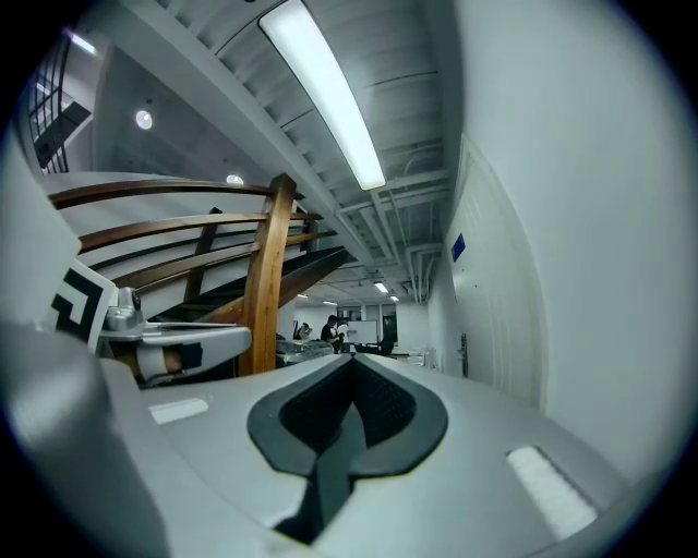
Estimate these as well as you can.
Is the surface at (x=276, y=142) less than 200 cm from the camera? Yes.
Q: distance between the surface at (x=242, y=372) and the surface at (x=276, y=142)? About 140.9 cm.
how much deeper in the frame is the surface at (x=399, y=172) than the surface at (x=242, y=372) About 59.4 cm.
